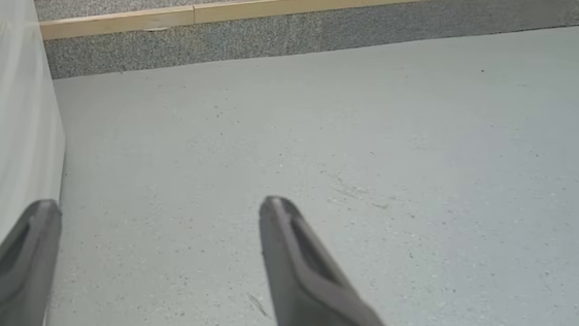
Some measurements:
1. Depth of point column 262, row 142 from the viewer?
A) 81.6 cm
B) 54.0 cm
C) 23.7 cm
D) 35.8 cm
A
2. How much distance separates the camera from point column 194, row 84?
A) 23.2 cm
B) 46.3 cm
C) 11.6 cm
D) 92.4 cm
D
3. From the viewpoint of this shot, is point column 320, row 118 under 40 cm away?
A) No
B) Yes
A
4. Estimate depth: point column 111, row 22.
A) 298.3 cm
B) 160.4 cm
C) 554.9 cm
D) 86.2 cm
D
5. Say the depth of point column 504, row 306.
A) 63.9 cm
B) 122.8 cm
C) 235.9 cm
A
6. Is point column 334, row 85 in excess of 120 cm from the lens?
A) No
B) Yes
A
